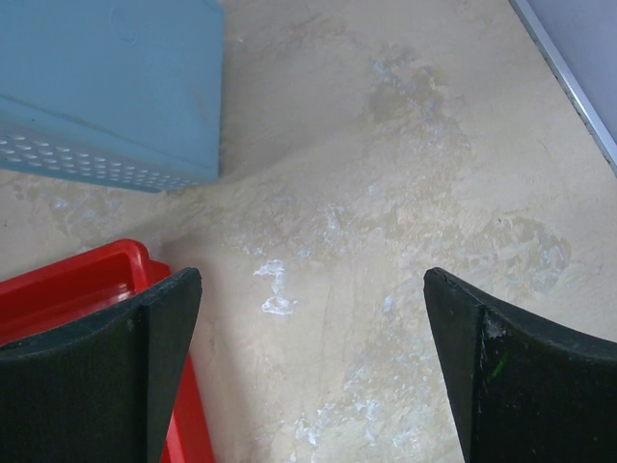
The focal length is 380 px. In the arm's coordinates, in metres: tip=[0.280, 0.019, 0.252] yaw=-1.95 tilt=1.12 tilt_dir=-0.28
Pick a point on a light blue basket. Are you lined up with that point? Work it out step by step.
Light blue basket: pixel (110, 82)
Where the gripper would land if it went straight down: (362, 302)
Gap right in the picture ~ -0.157 m
Gap up in the picture ~ 0.144 m
Picture right, in the arm's axes = (cos(yaw), sin(yaw)) = (cos(-1.95), sin(-1.95)) = (-0.370, -0.929)
Picture up, in the arm's axes = (-sin(yaw), cos(yaw)) = (0.929, -0.370)
Move = gap right * picture right + gap up * picture up = -0.157 * (-0.370, -0.929) + 0.144 * (0.929, -0.370) = (0.192, 0.093) m
Target = tip + move = (0.280, 0.019) + (0.192, 0.093) = (0.472, 0.112) m
Length of the move = sqrt(0.192**2 + 0.093**2) = 0.213 m
Lined up (within 0.02 m)? 0.213 >= 0.02, so no
